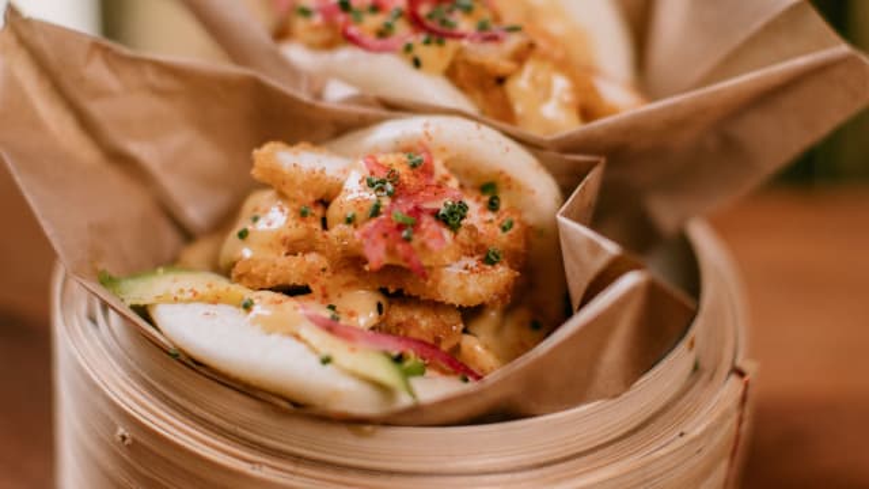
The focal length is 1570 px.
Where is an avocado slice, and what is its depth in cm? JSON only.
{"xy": [241, 298], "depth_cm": 38.8}
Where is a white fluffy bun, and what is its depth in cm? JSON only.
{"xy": [277, 360], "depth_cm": 36.6}
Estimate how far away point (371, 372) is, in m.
0.364
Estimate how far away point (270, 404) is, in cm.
37.0
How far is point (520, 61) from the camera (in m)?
0.461
